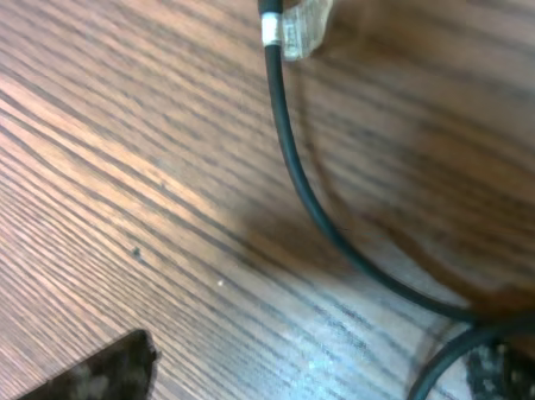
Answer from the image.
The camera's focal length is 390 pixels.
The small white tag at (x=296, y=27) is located 8.1 centimetres from the end effector's fingertips.
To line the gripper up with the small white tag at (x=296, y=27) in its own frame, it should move 0.4 centimetres left and 7.2 centimetres up.
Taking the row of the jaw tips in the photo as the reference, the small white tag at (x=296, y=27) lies above it.
